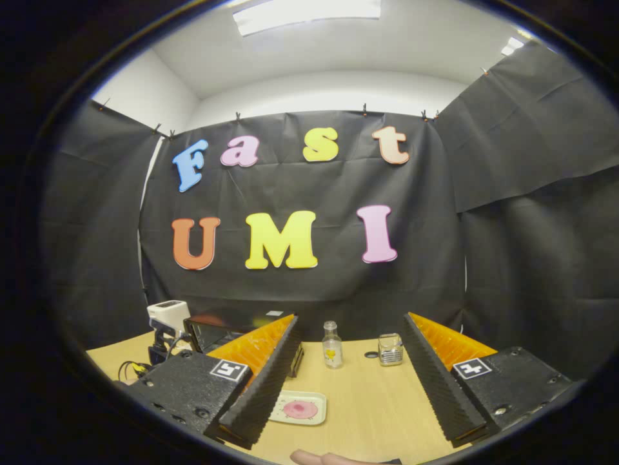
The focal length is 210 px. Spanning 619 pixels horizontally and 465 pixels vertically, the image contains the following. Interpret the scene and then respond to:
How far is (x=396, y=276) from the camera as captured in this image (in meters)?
0.893

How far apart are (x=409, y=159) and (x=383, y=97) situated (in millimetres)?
783

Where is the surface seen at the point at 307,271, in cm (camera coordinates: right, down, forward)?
(-1.3, 20.4, 94.4)

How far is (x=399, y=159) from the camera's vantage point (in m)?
0.982

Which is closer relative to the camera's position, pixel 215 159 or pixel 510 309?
pixel 510 309

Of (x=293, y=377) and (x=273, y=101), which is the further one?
(x=273, y=101)

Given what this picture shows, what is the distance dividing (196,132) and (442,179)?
157.9 centimetres

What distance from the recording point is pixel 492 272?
0.622 m

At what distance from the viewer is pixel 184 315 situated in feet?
2.838

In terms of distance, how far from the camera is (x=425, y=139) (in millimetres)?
983

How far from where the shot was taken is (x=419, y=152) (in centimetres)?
96.3

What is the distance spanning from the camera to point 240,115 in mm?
1211

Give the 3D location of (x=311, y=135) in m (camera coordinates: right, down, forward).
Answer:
(-0.013, -0.625, 1.068)

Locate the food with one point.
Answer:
(300,409)

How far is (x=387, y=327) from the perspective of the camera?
856 millimetres

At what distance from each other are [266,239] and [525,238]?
1126 mm

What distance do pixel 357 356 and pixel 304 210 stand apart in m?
0.763

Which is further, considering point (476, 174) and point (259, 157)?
point (259, 157)
